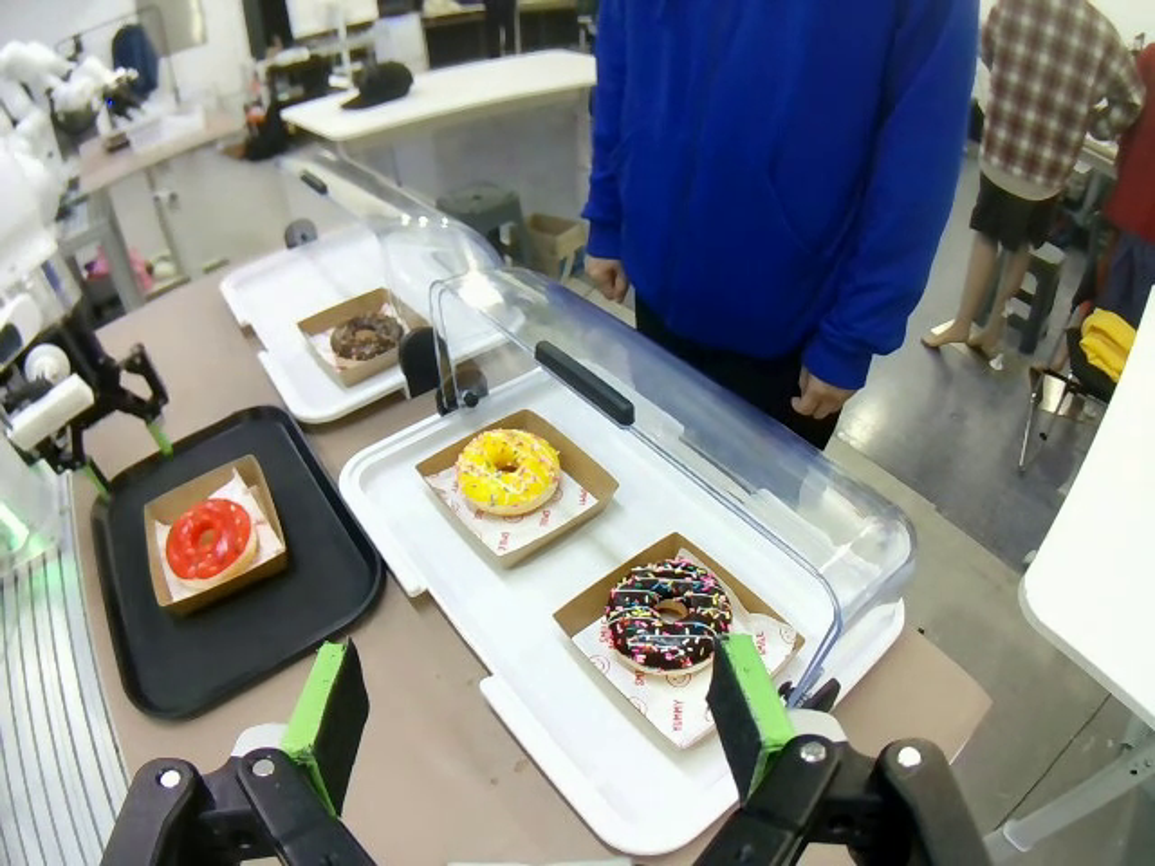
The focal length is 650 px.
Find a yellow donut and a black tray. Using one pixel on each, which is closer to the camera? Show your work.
Yellow donut: pixel (508, 468), depth ~ 59.6 cm
Black tray: pixel (183, 663), depth ~ 46.8 cm
Compare the depths: 46.8 < 59.6
Closer: black tray
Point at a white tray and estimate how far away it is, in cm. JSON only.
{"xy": [603, 756], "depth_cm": 42.1}
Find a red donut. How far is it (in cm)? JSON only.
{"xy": [210, 536], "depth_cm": 53.6}
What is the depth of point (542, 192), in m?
3.017
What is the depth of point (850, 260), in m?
0.586
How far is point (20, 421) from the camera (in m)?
0.354
